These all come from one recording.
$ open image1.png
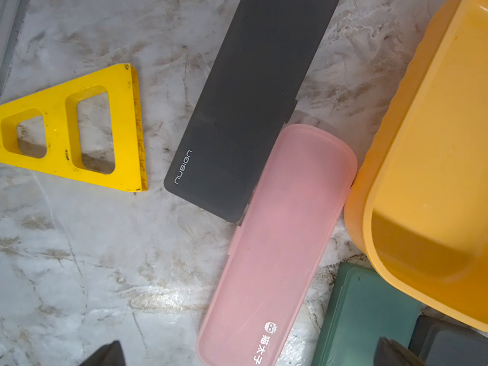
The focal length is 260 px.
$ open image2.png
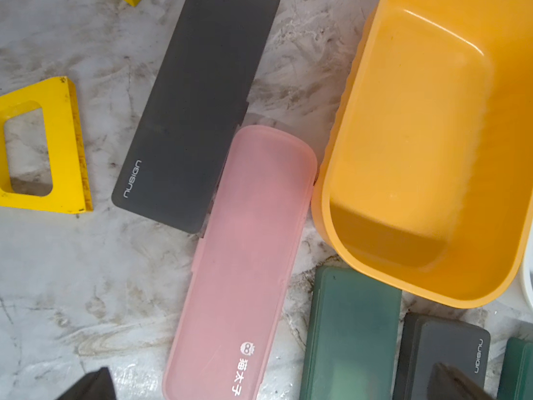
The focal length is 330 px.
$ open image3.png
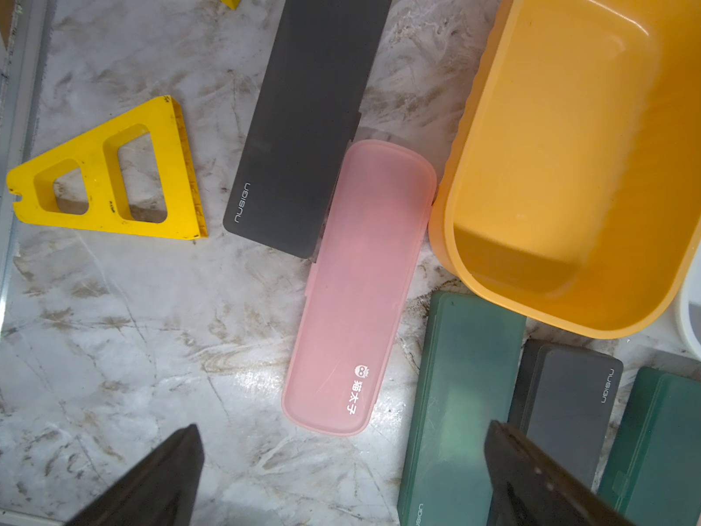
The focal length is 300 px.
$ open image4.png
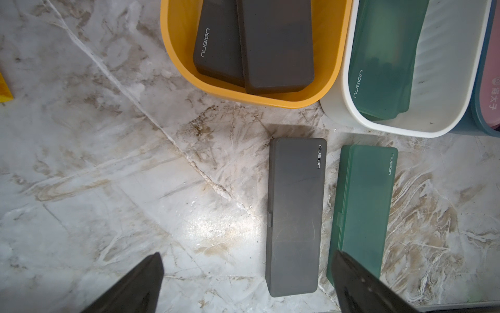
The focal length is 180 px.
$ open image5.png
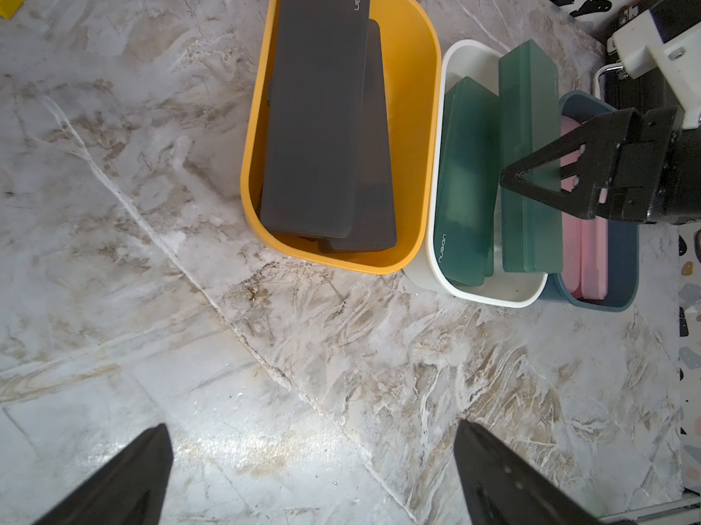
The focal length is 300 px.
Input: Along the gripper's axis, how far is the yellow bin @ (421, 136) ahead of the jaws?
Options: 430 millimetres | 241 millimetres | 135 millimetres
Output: 241 millimetres
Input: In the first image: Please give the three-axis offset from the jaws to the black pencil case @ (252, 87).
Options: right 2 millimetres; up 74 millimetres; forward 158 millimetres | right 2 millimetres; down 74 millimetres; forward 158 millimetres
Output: right 2 millimetres; up 74 millimetres; forward 158 millimetres
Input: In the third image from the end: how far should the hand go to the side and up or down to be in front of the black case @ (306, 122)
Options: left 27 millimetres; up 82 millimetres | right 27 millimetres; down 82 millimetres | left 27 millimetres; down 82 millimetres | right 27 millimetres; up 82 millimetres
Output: left 27 millimetres; up 82 millimetres
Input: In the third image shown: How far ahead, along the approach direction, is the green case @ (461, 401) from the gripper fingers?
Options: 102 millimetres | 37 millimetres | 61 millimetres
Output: 102 millimetres
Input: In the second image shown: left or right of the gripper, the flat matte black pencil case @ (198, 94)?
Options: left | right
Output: left
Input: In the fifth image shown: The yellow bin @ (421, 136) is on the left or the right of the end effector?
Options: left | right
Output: right
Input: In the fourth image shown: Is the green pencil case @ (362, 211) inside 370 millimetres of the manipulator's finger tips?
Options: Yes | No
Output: Yes
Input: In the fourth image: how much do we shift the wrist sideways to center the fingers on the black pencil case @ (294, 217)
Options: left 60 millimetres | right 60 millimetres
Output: right 60 millimetres
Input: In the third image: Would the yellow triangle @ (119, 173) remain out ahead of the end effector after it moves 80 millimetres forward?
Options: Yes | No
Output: Yes
